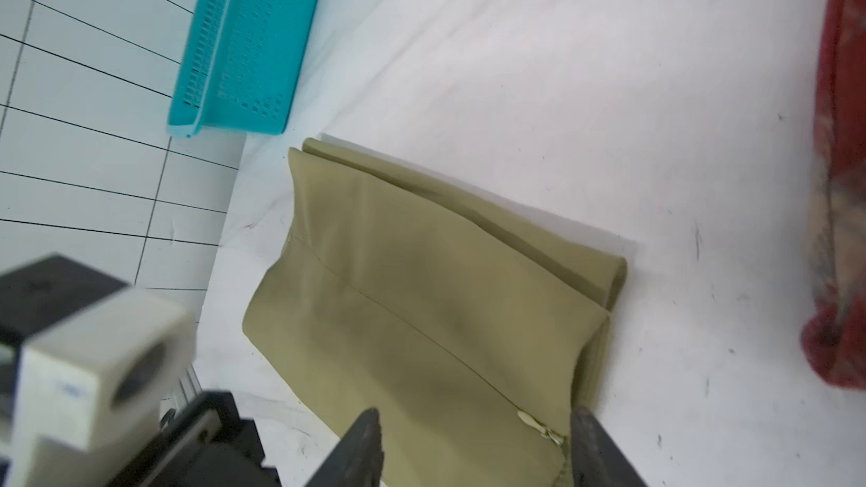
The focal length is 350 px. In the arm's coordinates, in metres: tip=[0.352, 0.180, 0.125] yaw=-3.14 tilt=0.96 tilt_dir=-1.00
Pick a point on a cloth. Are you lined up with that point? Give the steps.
Cloth: pixel (423, 308)
Where the gripper would land, going straight down: (609, 389)
Error right in the image: about -0.120 m
Error up in the image: about 0.042 m
Image right, in the arm's axes = (cos(yaw), sin(yaw)) = (cos(-3.14), sin(-3.14)) = (-1.000, -0.002)
Image up, in the arm's axes = (-sin(yaw), cos(yaw)) = (0.002, -1.000)
Move = error right * image right + error up * image up = -0.120 * (-1.000, -0.002) + 0.042 * (0.002, -1.000) = (0.120, -0.042) m
New position = tip + move = (0.352, 0.180) + (0.120, -0.042) = (0.472, 0.138) m
Length of the move = sqrt(0.120^2 + (-0.042)^2) = 0.127 m
Lined up (within 0.02 m)? 0.127 >= 0.02, so no
